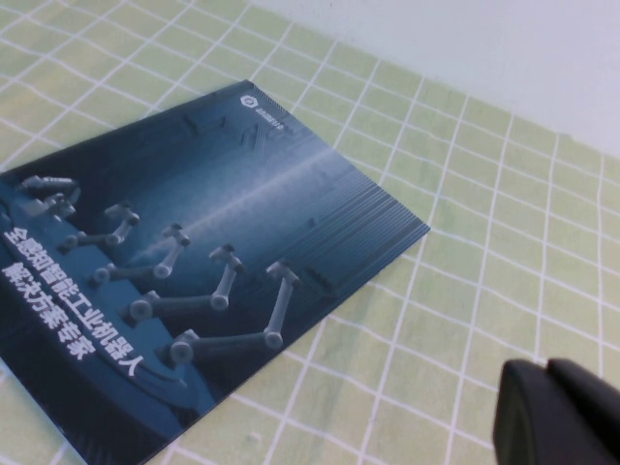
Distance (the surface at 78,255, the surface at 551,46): 45.4 cm
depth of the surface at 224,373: 33.7 cm
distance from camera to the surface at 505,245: 47.5 cm
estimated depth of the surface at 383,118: 54.8 cm
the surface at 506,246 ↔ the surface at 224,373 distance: 25.9 cm
